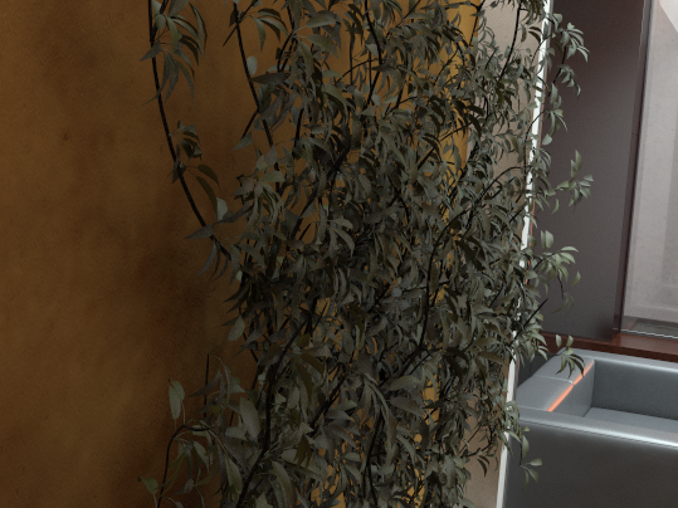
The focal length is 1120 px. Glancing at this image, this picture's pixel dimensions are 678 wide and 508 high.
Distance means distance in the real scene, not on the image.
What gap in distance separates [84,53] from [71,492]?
30.7 inches

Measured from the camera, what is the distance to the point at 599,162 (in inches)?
287

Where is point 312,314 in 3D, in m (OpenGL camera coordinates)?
(-0.05, -0.13, -2.38)

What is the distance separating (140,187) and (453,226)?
631mm

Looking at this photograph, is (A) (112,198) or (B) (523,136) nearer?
(A) (112,198)

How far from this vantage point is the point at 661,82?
7574 millimetres

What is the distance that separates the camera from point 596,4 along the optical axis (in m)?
7.23

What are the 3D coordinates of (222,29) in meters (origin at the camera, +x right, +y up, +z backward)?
(-0.25, 0.48, -2.35)

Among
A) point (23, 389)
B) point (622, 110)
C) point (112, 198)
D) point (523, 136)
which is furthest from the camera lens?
point (622, 110)

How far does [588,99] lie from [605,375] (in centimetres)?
194

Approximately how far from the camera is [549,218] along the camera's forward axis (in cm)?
745

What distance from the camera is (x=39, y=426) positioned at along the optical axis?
193cm

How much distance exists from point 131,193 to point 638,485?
10.5 ft

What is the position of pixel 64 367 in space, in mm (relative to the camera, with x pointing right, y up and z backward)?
(-475, -195, -1980)

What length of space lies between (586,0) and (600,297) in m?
1.97

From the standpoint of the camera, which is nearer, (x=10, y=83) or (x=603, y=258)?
(x=10, y=83)

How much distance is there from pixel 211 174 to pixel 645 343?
5.94 m

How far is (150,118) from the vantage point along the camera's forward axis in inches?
83.8

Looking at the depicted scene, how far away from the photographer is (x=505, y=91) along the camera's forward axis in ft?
11.2

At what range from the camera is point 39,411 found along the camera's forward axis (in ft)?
6.33

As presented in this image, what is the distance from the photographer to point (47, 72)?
71.4 inches

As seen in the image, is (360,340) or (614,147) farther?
(614,147)

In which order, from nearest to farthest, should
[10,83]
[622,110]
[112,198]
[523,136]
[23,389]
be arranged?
1. [10,83]
2. [23,389]
3. [112,198]
4. [523,136]
5. [622,110]
